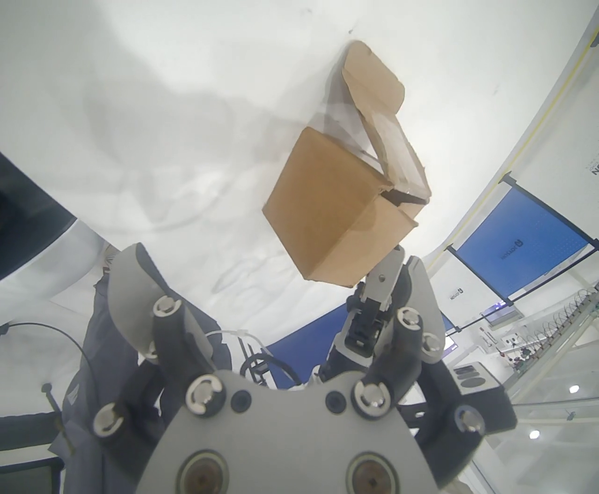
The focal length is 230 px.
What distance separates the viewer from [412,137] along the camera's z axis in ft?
0.757

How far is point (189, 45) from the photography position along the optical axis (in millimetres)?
102

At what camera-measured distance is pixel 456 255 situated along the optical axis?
11.680 ft

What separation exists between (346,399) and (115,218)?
0.169m

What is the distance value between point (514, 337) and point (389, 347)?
7110mm

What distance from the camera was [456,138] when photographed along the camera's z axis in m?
0.273

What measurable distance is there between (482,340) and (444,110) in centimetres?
719.9

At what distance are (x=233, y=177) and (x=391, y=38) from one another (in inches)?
5.72

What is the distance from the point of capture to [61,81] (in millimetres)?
88

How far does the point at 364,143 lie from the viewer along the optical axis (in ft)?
0.667

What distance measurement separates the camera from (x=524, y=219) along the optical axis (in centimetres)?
246.9

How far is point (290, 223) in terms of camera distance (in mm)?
174

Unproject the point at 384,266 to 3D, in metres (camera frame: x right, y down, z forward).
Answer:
(0.074, 0.016, 0.177)

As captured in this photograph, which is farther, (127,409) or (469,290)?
(469,290)

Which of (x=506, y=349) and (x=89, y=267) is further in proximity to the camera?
(x=506, y=349)

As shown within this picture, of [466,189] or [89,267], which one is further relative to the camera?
[89,267]

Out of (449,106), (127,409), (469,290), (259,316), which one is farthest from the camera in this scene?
(469,290)

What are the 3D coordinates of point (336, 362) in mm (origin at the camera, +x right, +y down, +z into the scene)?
(43, 109, 210)

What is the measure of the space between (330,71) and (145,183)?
0.458 feet

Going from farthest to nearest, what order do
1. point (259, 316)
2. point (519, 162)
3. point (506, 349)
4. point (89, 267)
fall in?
point (506, 349), point (519, 162), point (89, 267), point (259, 316)

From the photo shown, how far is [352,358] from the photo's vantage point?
0.650 ft

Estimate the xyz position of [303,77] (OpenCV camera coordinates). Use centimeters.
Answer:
(0.8, -10.6, 13.8)

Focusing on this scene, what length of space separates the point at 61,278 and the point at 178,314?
0.617 metres
